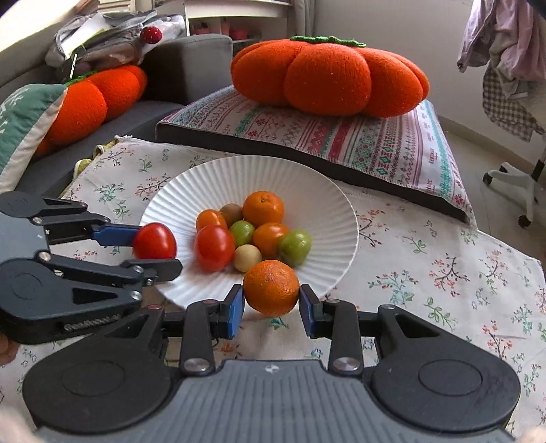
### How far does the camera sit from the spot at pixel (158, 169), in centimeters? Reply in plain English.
The spot at pixel (158, 169) has a depth from the camera of 35.5 centimeters.

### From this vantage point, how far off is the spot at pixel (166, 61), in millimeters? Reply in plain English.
The spot at pixel (166, 61) sits 470 millimeters from the camera.

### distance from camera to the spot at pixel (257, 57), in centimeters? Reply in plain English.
The depth of the spot at pixel (257, 57) is 32.3 centimeters.

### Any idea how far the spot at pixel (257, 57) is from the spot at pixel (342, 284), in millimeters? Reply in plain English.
A straight line from the spot at pixel (257, 57) to the spot at pixel (342, 284) would be 342 millimeters long.

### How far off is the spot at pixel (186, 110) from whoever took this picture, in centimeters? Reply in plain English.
The spot at pixel (186, 110) lies at roughly 41.5 centimeters from the camera.

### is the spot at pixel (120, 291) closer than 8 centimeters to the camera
No

